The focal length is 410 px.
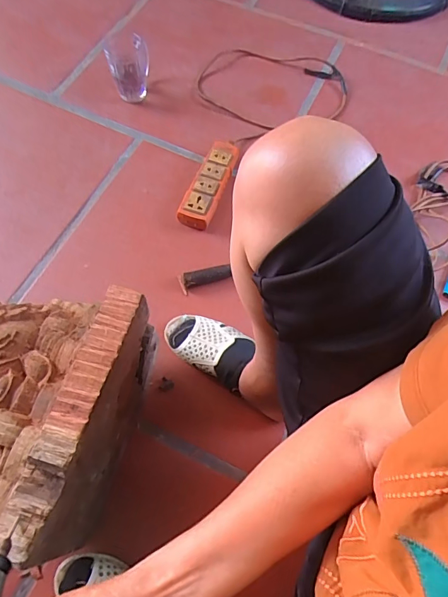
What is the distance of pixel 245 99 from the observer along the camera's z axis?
93.5cm

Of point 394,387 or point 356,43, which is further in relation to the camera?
point 356,43

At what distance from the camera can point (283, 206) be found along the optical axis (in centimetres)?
28.0

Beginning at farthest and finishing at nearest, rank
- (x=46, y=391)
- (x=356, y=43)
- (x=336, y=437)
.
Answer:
(x=356, y=43)
(x=46, y=391)
(x=336, y=437)

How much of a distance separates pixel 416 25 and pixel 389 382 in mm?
1158

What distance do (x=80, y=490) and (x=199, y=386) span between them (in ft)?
0.81

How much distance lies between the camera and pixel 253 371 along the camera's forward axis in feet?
1.79

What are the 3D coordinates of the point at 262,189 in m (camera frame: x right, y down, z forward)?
(0.027, -0.077, 0.288)

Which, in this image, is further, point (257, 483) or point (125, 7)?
point (125, 7)

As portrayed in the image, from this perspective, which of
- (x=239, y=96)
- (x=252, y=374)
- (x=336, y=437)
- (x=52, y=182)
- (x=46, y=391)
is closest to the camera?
(x=336, y=437)

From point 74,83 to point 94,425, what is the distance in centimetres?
82.8

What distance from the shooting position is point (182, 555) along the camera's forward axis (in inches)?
12.04

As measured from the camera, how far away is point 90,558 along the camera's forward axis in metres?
0.51

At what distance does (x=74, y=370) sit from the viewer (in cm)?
44.3

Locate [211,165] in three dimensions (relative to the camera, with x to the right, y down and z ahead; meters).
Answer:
(-0.026, -0.264, 0.808)

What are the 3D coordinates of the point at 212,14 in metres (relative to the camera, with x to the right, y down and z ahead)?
(-0.028, -0.732, 1.050)

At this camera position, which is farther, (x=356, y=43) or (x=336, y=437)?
(x=356, y=43)

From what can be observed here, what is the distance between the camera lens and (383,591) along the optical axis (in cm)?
26.5

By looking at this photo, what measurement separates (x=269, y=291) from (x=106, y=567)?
434mm

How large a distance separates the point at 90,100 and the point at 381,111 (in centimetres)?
67.1

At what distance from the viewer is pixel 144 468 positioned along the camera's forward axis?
1.995ft

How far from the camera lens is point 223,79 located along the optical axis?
97.6 centimetres

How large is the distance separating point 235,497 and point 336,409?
111 millimetres
